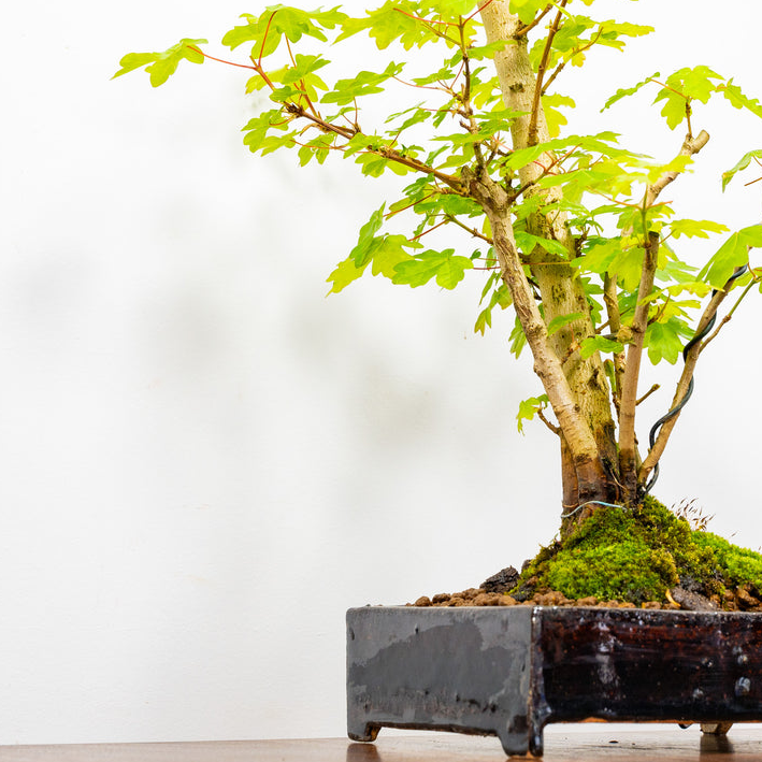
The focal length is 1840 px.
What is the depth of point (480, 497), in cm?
110.3
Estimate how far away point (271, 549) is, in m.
1.017
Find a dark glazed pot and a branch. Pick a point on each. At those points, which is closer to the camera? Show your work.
Dark glazed pot: at (627, 671), depth ≈ 77.9 cm
Branch: at (540, 338), depth ≈ 92.2 cm
Depths: 77.9 < 92.2
Closer: dark glazed pot
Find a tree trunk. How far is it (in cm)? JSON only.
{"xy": [555, 286], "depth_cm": 95.8}
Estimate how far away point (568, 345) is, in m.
0.954
